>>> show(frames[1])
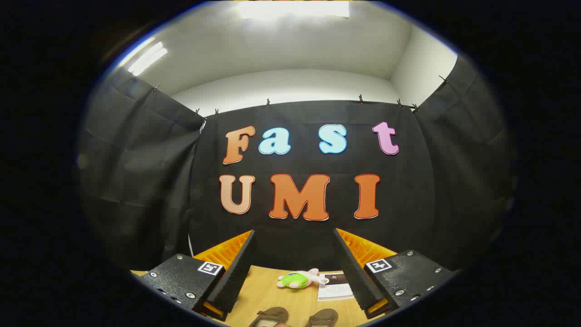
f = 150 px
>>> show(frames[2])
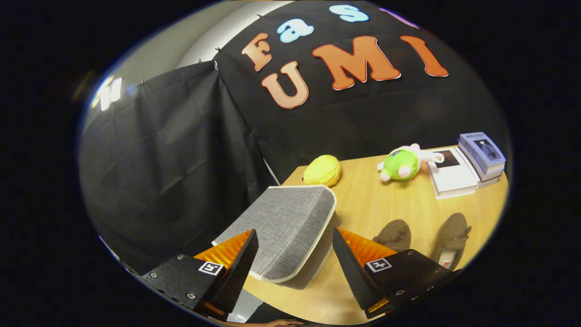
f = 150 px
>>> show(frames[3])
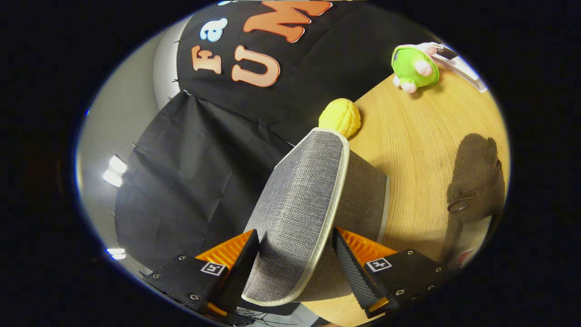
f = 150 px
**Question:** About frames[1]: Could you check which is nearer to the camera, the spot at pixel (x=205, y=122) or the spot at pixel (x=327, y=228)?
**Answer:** The spot at pixel (x=327, y=228)

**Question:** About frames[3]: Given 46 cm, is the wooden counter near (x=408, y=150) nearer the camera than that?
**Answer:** Yes

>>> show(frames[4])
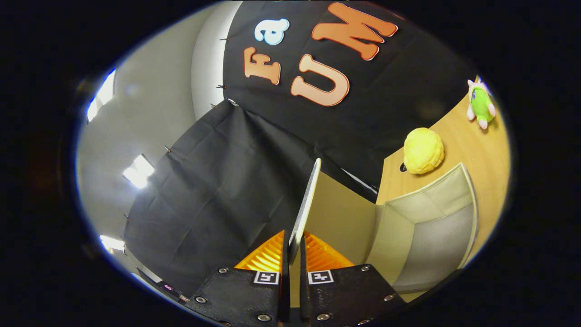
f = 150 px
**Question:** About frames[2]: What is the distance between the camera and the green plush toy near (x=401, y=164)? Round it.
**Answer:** 35 cm

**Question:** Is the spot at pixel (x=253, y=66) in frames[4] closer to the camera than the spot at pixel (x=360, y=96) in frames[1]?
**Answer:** Yes

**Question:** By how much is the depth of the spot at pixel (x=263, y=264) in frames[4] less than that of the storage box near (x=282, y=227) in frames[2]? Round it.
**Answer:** 17 cm

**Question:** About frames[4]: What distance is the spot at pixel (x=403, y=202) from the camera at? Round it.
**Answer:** 22 cm

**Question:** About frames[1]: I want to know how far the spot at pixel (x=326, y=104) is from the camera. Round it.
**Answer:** 103 cm

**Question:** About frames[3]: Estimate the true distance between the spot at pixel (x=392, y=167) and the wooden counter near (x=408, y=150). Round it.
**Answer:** 5 cm

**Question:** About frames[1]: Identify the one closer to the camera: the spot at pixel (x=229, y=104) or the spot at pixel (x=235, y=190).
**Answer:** The spot at pixel (x=235, y=190)

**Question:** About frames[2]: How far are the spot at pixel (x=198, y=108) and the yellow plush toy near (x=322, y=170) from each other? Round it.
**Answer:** 93 cm

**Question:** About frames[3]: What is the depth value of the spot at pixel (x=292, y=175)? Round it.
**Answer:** 16 cm

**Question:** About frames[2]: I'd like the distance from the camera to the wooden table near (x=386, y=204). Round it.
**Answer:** 36 cm

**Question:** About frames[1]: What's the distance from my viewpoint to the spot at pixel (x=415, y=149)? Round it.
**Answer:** 79 cm

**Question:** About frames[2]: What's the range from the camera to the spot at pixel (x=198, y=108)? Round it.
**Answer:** 78 cm

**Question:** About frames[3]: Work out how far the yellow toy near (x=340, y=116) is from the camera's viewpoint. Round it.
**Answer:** 38 cm

